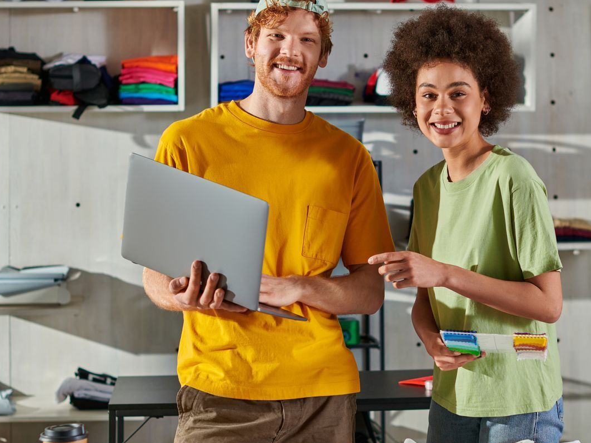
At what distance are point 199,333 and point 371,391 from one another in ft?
4.85

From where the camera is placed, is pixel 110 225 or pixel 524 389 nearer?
pixel 524 389

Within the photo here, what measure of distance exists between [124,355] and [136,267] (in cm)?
39

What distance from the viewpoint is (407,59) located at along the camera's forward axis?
2.07m

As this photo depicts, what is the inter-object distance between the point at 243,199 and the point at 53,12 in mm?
2561

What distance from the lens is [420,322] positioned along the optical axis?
197cm

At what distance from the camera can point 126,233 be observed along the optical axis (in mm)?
1691

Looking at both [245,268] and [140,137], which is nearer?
[245,268]

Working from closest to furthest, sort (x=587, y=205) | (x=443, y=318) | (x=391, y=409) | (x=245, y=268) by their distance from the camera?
(x=245, y=268) → (x=443, y=318) → (x=391, y=409) → (x=587, y=205)

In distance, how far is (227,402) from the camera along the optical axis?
178 centimetres

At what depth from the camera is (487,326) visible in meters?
1.80

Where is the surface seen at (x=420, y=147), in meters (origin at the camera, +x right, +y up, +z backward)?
(0.55, 0.32, -3.85)

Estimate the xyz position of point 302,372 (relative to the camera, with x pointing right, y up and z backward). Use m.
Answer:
(0.01, -0.31, -1.77)

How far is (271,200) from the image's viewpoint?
1.85 m

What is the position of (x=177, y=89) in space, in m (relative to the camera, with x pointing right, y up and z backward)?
(-0.48, 0.53, -3.58)

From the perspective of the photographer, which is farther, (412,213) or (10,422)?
(10,422)

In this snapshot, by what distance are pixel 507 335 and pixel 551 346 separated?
101mm

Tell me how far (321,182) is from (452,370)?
0.49m

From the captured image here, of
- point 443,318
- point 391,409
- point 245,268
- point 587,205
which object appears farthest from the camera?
point 587,205

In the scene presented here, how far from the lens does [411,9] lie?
3571mm

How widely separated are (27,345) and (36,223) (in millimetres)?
526

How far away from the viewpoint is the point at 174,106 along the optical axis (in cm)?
353

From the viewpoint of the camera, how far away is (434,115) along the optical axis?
1.90 meters
